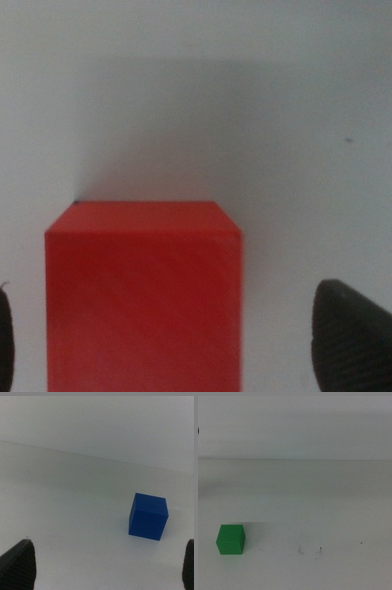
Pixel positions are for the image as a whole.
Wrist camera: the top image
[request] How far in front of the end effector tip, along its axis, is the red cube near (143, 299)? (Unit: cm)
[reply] 0.7
